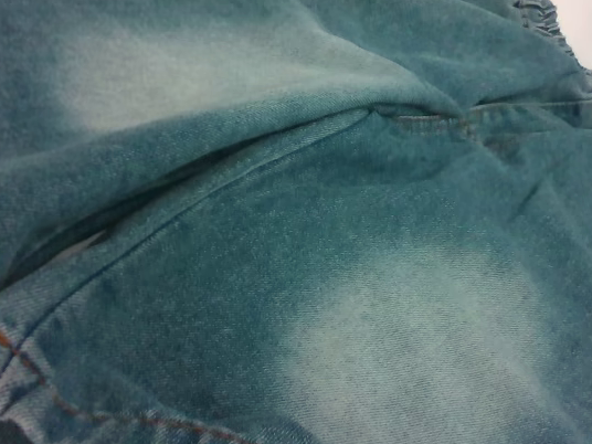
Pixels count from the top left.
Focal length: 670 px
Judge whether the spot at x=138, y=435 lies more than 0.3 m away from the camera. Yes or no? No.
